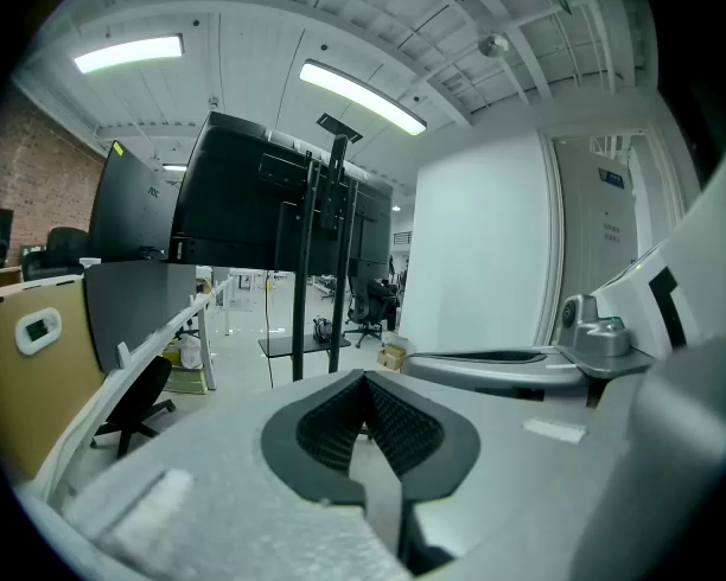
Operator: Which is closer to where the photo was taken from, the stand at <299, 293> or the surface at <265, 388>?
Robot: the stand at <299, 293>
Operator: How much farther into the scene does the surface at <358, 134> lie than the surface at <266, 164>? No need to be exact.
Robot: 23 cm
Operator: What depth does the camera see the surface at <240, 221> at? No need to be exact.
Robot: 59 cm
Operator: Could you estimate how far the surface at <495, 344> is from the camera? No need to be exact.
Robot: 120 cm
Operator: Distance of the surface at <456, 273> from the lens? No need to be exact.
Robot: 153 cm
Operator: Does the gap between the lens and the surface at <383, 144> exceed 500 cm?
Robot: no
